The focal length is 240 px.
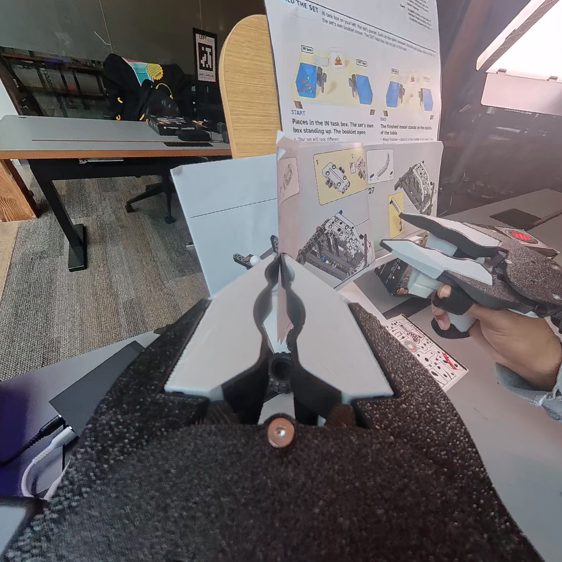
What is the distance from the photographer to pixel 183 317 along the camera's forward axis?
0.09m

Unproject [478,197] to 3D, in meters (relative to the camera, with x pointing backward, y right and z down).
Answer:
(-2.865, 2.396, -1.012)

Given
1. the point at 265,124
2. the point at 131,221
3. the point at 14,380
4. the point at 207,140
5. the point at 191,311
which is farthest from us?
the point at 131,221

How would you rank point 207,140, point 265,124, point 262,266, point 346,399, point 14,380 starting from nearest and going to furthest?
point 346,399 < point 262,266 < point 265,124 < point 14,380 < point 207,140

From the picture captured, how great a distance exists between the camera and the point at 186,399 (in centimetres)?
6.2

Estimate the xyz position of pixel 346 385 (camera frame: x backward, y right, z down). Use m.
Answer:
(-0.066, 0.018, 0.029)

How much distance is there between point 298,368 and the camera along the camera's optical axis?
0.07m

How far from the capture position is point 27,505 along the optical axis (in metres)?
0.18

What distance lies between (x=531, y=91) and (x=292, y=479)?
0.76 meters

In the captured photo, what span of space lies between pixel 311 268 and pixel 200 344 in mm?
139

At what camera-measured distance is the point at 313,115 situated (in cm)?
21.9

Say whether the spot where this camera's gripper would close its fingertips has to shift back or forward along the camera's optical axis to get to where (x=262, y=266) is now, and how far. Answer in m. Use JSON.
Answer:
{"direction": "back", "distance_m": 0.033}

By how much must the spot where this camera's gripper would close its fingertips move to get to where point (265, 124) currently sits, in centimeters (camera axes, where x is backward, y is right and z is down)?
(-4.5, -1.3, -11.7)

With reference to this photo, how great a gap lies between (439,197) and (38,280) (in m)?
1.92

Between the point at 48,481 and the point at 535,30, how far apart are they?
34.86 inches

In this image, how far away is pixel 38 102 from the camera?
2450mm

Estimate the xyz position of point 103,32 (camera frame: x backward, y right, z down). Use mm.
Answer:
(-2256, -1696, -2379)

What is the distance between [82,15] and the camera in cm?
214.0

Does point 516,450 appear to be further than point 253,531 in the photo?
Yes

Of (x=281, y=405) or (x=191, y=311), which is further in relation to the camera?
(x=281, y=405)

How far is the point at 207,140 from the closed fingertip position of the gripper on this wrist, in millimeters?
1607

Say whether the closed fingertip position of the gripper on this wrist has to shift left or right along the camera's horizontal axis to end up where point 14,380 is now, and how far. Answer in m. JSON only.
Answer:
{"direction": "left", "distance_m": 0.330}

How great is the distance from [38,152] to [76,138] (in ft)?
0.86

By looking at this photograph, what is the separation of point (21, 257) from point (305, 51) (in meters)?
2.01

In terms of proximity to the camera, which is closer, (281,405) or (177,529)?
(177,529)

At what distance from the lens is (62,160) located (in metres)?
1.08

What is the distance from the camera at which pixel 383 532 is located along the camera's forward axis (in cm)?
3.9
